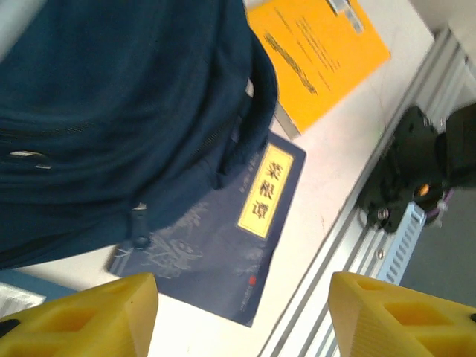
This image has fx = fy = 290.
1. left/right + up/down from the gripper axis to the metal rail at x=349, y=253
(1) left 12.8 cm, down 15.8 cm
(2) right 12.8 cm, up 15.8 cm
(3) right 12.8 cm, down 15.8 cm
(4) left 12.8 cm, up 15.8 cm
3
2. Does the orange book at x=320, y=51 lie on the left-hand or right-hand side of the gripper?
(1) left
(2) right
2
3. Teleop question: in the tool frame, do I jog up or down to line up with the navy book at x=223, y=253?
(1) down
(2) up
1
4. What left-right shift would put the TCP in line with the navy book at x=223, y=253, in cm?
left 1.6 cm
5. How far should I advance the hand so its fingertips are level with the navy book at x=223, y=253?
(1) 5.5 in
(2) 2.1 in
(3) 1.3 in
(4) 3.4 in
1
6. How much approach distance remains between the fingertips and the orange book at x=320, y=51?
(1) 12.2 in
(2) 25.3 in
1
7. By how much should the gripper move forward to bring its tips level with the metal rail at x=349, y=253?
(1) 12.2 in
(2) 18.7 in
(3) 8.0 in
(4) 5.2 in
3
